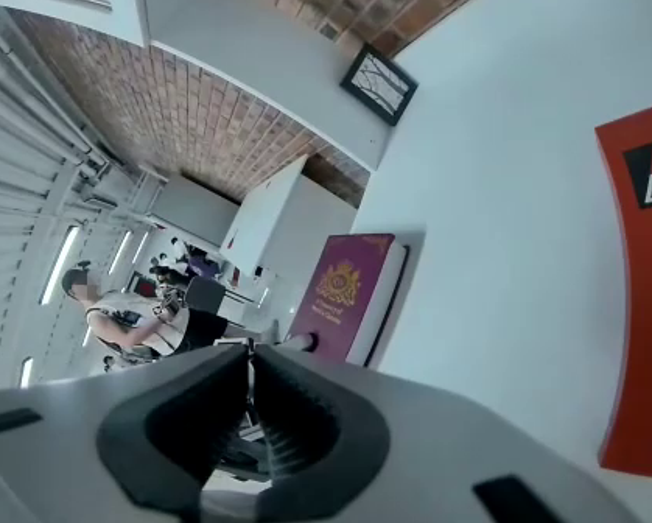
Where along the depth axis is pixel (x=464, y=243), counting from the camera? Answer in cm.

~28.8 centimetres

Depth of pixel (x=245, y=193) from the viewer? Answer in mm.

~2041 millimetres

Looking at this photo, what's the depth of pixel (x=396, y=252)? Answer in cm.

~34.2 centimetres

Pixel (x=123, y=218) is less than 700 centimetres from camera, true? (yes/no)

Yes

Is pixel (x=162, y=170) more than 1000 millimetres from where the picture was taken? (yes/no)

Yes

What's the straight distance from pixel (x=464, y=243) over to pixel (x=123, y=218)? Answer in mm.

~4733 millimetres

